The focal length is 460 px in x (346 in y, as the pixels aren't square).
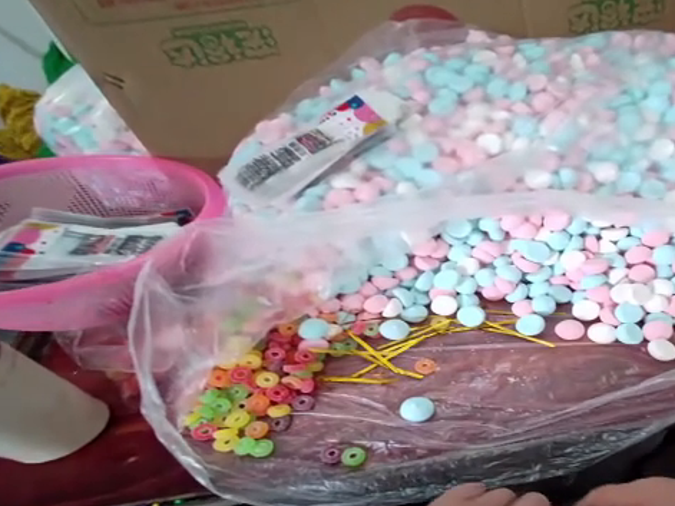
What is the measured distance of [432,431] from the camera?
0.33 metres

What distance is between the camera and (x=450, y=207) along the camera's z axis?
16.87 inches

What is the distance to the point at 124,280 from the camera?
434mm

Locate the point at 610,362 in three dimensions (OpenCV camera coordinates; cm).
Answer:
(22.8, 12.1, 33.4)

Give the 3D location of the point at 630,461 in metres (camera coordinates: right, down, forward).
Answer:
(0.405, 0.394, 0.516)

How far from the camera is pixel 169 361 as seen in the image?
39.5cm

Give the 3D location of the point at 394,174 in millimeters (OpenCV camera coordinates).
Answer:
(59, -101, 477)

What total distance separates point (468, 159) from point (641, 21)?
16.07 inches

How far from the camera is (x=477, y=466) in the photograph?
0.949ft

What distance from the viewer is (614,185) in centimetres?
40.9

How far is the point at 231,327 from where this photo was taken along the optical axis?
0.43m

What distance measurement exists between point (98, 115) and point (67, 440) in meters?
0.50

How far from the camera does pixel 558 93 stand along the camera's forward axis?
45.5 centimetres

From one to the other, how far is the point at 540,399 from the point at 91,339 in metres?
0.35

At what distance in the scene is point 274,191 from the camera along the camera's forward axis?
473mm
